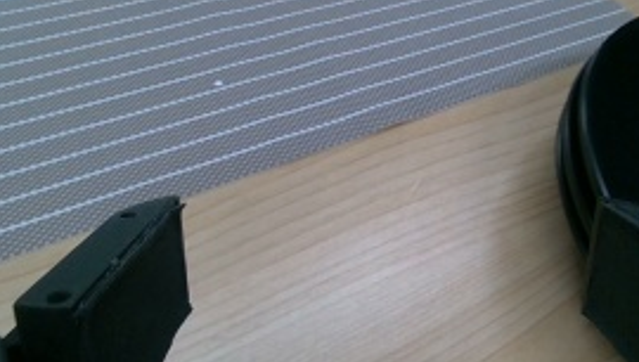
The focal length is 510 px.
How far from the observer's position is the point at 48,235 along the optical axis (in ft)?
0.61

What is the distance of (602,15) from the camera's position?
0.989 feet

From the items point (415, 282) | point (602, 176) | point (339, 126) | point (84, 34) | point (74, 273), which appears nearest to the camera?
point (74, 273)

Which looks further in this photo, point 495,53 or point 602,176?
point 495,53

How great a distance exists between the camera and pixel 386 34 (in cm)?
27.0

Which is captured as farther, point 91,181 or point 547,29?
point 547,29

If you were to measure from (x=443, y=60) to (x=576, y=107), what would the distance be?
3.48 inches

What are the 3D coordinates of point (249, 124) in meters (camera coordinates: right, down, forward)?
(-0.030, -0.024, 0.225)

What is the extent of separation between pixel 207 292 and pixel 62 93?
11.5cm

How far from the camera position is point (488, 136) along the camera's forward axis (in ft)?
0.76

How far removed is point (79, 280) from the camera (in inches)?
2.74

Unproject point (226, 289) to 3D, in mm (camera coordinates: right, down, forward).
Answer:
(-33, 38, 180)

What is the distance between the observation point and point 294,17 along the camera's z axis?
27.2 centimetres

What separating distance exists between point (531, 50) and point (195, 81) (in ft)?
0.58

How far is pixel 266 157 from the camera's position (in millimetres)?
215

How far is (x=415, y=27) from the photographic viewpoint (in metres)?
0.28

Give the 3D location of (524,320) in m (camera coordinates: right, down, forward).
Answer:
(0.074, 0.051, 0.181)

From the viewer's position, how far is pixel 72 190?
0.20 meters

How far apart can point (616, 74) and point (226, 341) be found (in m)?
0.18

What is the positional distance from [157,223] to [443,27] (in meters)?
0.23

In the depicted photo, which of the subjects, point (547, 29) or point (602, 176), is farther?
point (547, 29)

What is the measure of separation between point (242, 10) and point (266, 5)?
1.3cm

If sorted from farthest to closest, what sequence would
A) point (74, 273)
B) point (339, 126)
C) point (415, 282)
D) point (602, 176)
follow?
1. point (339, 126)
2. point (415, 282)
3. point (602, 176)
4. point (74, 273)
